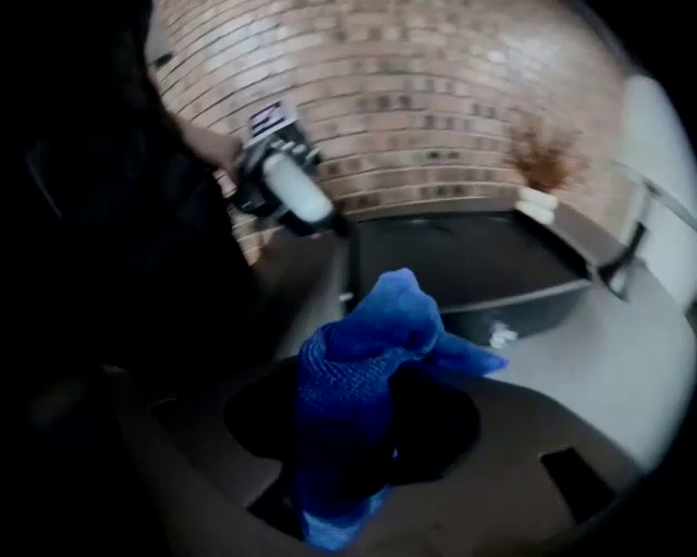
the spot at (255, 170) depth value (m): 0.146
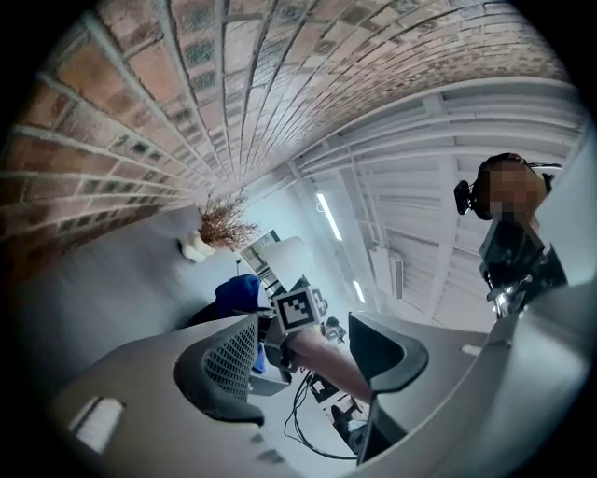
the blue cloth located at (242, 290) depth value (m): 0.260
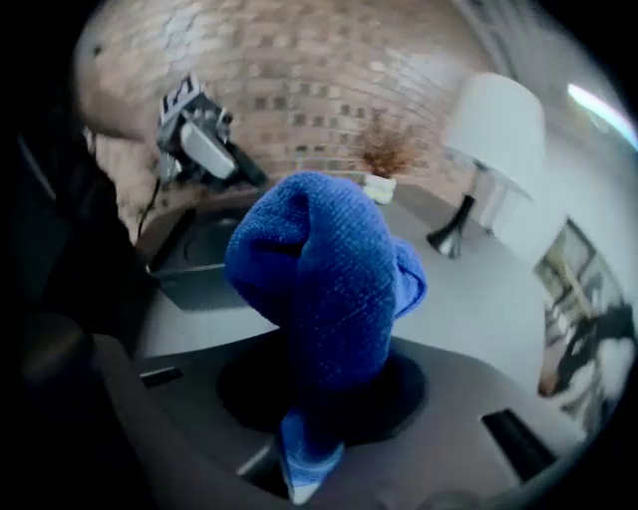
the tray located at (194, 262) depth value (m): 0.213
